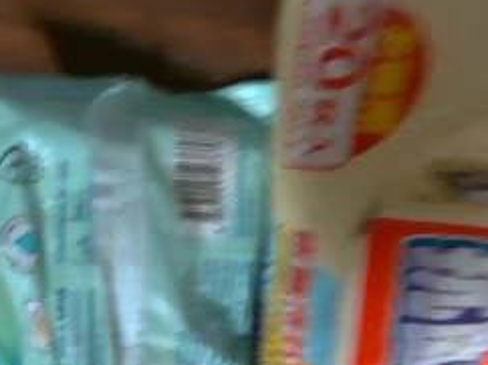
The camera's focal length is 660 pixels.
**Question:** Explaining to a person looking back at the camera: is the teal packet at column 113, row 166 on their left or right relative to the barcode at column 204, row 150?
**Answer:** right

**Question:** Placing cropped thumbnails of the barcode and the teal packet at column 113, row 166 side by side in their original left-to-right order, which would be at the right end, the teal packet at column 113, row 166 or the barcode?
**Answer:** the barcode

